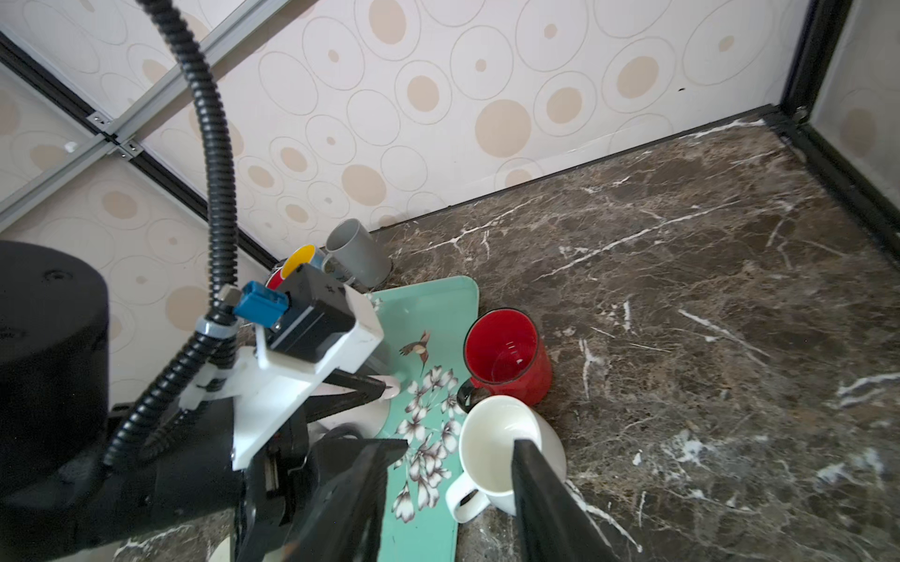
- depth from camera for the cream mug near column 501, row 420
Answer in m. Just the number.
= 0.310
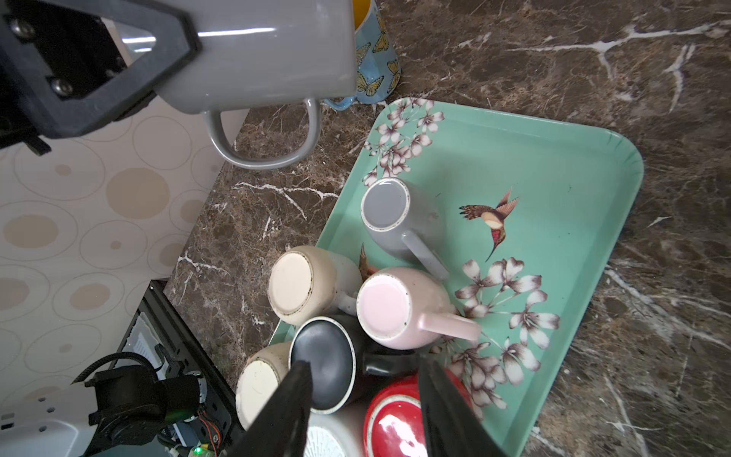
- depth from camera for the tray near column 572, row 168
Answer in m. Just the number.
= 0.271
